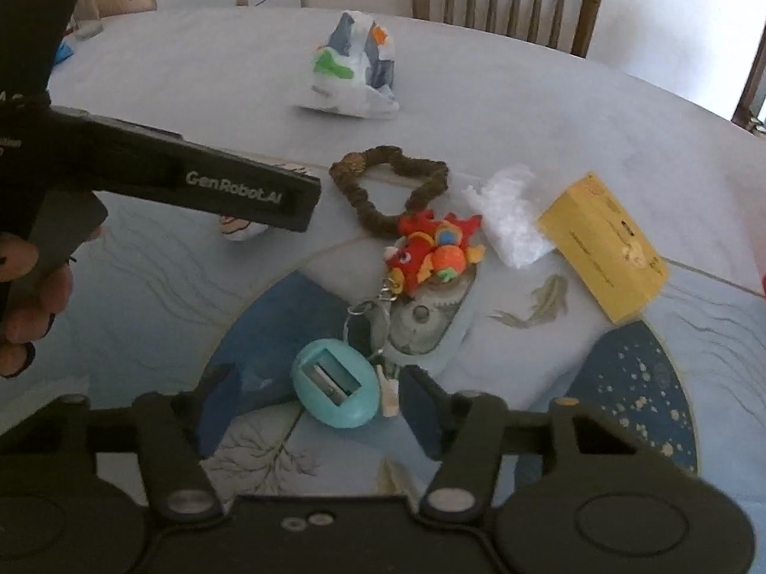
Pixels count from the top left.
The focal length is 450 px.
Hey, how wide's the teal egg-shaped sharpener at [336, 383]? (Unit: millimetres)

Maybe 39 mm.

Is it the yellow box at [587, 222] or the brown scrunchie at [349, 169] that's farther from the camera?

Looks like the brown scrunchie.

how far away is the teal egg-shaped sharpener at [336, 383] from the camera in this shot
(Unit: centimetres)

About 17.0 cm.

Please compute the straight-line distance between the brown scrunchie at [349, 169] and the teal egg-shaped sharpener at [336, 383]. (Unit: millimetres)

Roughly 141 mm in a straight line.

